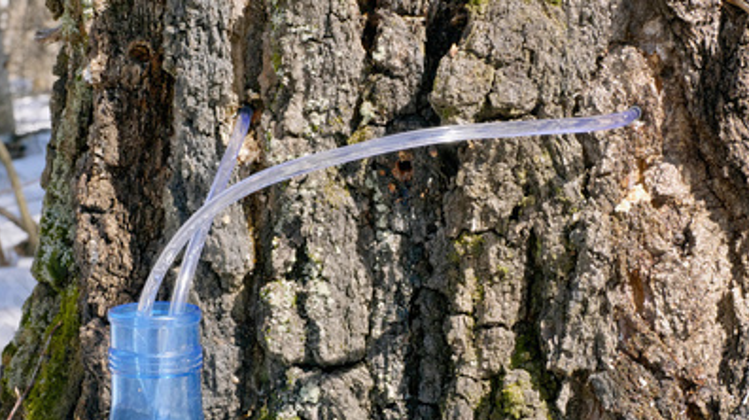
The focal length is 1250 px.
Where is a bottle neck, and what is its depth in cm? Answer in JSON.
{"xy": [156, 375], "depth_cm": 76.5}
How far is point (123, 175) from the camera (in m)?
1.007
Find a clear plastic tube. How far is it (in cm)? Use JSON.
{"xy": [365, 152], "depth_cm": 82.9}
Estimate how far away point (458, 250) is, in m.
0.913
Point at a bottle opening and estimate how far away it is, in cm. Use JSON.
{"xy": [154, 341], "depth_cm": 76.3}
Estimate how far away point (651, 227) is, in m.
0.904
